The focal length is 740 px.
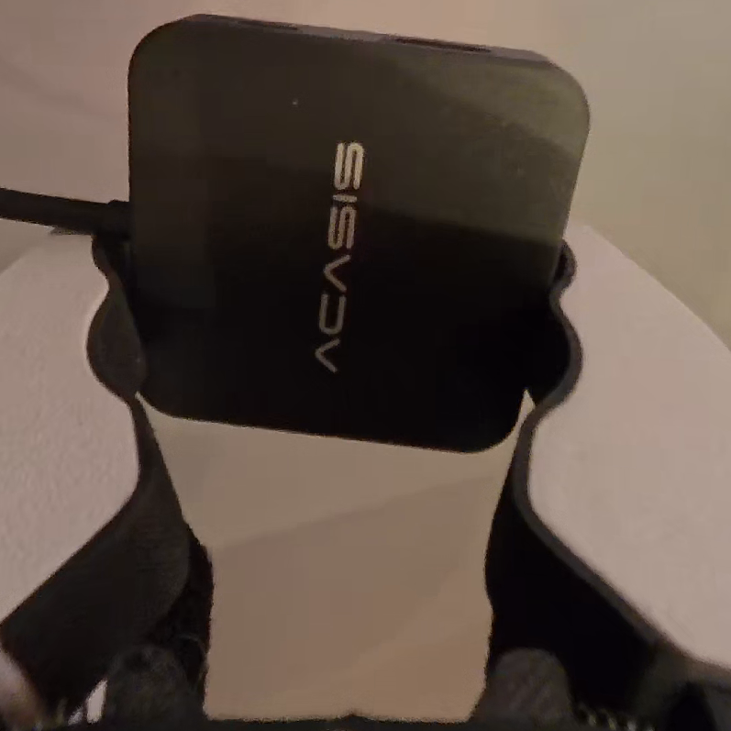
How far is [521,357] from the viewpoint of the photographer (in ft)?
0.363

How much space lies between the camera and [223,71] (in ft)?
0.298

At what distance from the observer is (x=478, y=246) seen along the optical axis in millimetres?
102

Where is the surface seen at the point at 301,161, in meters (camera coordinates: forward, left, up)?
(0.096, 0.009, 0.028)

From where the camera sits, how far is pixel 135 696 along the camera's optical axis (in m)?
0.059

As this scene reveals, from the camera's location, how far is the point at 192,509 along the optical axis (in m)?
0.216

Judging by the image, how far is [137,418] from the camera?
0.083m

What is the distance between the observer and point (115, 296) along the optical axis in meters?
0.099

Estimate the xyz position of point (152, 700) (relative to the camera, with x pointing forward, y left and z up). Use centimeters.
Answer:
(5.9, 1.6, -2.5)

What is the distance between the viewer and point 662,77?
0.289 metres

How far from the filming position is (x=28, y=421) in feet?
0.266
